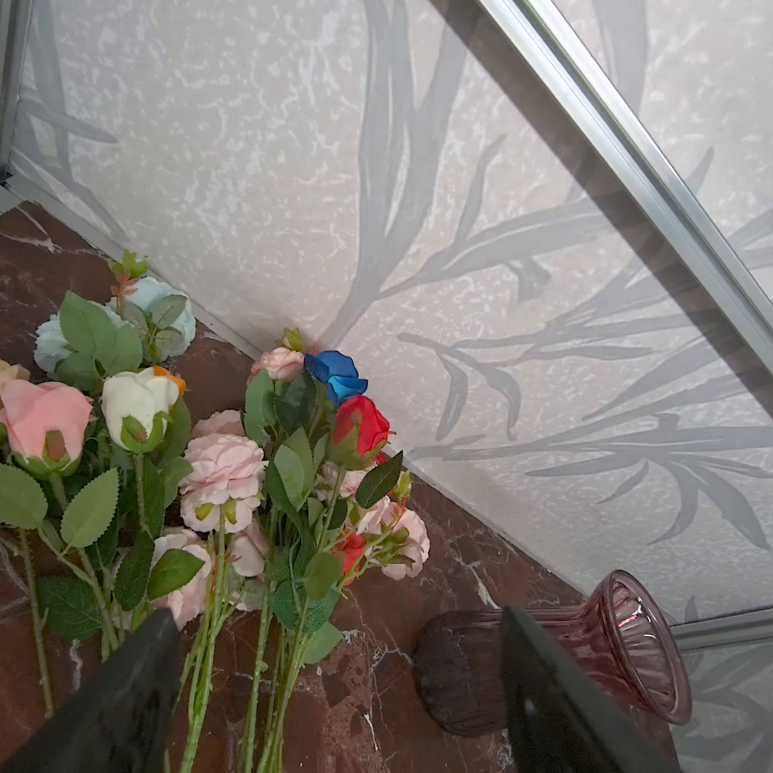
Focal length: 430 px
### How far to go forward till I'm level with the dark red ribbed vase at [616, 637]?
Roughly 13.8 cm.

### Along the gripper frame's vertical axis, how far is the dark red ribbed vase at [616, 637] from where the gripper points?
Down by 20.3 cm.

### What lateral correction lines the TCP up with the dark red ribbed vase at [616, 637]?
Right by 20.3 cm.

